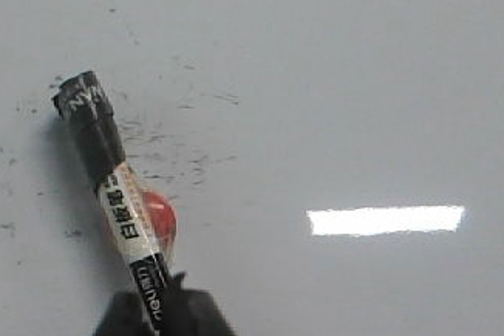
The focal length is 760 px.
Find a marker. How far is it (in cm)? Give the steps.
Location: (82, 106)
Edge pixels: (102, 209), (141, 192)
Size in the image = sqrt((141 - 102)^2 + (209 - 192)^2) = 43 px
Physical size: about 1.7 cm
Depth = focal length * physical size / size in the image = 760 * 1.7 / 43 = 30.0 cm
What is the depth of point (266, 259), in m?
0.327
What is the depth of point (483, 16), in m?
0.342
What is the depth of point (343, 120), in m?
0.336
